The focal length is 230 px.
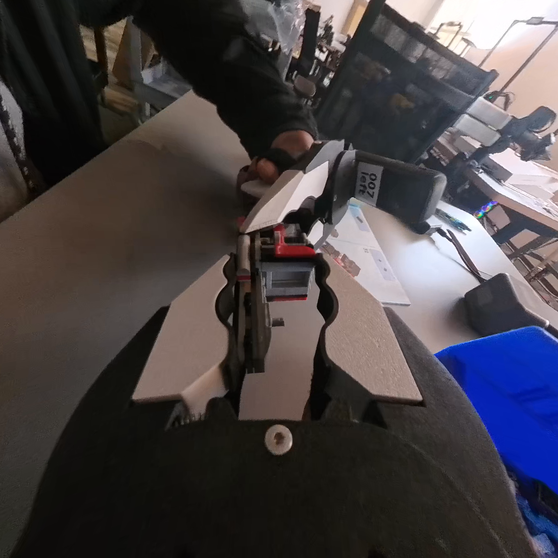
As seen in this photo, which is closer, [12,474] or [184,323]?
[184,323]

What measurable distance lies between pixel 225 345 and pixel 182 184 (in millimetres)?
260

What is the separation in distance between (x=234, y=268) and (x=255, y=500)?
103 mm

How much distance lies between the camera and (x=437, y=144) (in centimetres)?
126.1

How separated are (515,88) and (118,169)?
608.1 cm

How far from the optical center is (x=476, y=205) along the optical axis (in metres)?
1.130

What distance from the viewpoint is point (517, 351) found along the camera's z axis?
16.7 centimetres

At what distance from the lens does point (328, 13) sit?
4.930 m

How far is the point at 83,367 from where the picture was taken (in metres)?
0.140

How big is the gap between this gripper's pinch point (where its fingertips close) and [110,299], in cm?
12.4

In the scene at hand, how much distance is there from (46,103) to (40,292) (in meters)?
0.208

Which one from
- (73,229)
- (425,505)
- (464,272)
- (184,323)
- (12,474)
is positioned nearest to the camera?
(425,505)

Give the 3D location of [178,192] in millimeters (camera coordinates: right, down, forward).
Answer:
(-114, -98, 265)

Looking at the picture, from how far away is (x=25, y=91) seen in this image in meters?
0.213

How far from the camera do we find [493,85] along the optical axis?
3.370 meters

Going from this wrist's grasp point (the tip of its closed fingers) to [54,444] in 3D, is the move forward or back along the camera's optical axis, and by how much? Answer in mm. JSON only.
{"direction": "back", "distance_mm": 36}

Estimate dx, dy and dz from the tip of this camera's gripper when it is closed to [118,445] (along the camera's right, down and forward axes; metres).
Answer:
(-0.034, 0.052, -0.101)

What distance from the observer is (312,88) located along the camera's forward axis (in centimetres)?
100.1

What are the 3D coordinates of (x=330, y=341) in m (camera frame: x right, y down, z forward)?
(0.017, 0.021, 0.079)

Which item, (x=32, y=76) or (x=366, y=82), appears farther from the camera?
(x=366, y=82)

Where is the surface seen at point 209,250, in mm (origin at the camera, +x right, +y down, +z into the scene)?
(-68, -28, 230)

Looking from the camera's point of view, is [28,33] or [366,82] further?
[366,82]

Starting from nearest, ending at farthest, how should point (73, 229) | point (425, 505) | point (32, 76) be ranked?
point (425, 505), point (73, 229), point (32, 76)

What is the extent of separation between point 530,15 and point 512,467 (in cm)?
693.6

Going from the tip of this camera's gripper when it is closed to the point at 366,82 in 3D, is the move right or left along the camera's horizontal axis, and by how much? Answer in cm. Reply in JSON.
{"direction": "right", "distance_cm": 29.1}

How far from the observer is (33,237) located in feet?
0.577

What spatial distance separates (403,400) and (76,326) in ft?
0.611
